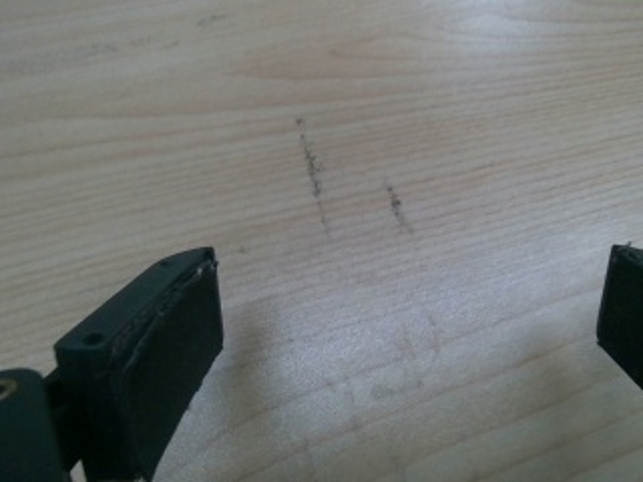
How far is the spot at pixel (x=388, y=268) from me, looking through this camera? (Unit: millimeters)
119 mm.
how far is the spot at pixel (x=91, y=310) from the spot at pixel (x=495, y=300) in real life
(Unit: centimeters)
10.7 cm.
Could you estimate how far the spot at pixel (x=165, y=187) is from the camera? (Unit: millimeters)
136 mm.
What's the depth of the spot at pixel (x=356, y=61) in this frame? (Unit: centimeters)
15.1 cm.
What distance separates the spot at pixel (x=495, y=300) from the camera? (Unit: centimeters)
11.3 cm.
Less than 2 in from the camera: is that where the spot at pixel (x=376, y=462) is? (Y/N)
N.
